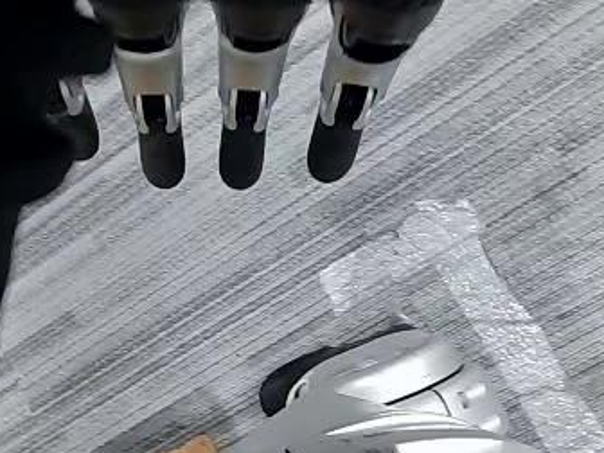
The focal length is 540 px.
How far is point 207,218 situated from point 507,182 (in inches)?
13.69

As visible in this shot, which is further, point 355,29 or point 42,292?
point 42,292

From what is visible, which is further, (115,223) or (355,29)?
(115,223)

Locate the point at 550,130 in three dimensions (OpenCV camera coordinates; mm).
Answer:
(268, -101, 680)

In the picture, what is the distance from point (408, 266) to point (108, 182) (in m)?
0.399

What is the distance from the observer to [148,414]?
2.146 ft

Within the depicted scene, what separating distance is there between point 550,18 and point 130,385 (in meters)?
0.653

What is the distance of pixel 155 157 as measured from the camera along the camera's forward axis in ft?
0.567

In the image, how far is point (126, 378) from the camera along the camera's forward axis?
0.665m

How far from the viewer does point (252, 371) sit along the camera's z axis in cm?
65.5

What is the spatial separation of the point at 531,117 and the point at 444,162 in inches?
3.94

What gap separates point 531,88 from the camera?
69.0 cm

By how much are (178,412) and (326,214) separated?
0.309m

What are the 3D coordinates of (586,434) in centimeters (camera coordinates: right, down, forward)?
(30.3, 22.6, 61.9)

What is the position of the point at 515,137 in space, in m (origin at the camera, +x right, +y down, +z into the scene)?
(0.232, -0.094, 0.682)

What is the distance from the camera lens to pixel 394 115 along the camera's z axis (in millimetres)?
698

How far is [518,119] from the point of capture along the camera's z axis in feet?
2.249

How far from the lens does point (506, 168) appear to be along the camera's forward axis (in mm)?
677

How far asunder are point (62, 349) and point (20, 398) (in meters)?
0.093

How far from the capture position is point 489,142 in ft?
2.243
